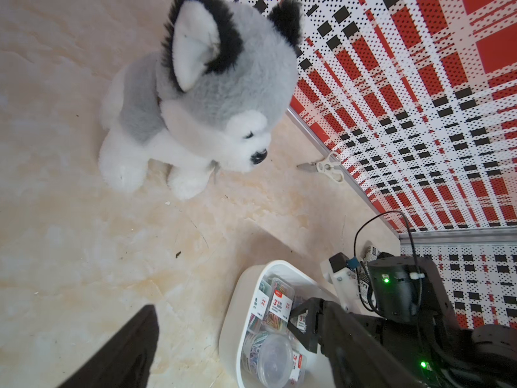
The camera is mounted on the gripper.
gripper-frame in-plane fingertip move to the plush dog - left by 1.1 inches; up by 2.8 inches
fingertip plane to the plush dog - 3.6 inches
